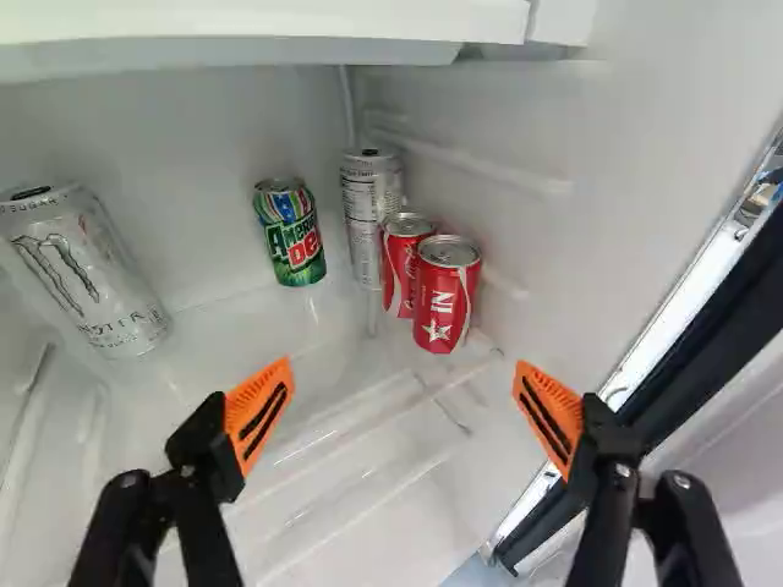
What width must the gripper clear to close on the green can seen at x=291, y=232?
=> Something like 61 millimeters.
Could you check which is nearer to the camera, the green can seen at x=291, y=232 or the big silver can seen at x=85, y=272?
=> That would be the big silver can.
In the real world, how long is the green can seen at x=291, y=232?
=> 126 millimeters, roughly.
